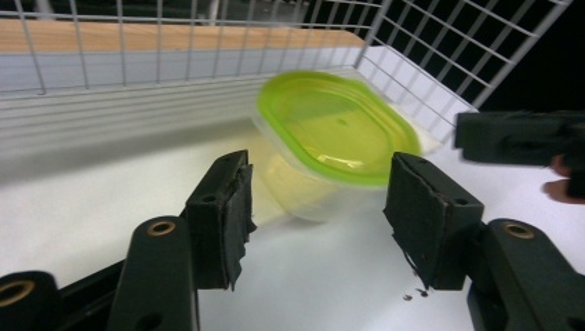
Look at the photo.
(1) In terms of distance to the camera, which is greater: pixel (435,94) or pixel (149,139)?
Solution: pixel (435,94)
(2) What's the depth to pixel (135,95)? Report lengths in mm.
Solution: 234
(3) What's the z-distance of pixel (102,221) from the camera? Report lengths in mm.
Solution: 160
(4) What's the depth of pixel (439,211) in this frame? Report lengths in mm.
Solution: 73
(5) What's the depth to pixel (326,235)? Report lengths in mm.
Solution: 218
